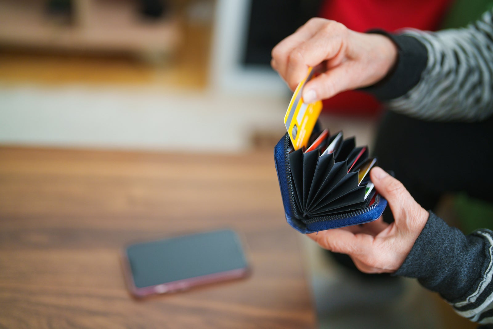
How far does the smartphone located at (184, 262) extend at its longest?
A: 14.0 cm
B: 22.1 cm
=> A
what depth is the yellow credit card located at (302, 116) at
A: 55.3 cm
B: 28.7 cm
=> A
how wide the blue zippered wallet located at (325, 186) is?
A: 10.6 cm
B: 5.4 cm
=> A
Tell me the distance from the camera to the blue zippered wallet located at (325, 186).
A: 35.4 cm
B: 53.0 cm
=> B
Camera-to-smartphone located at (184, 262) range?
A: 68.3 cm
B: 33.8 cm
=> A
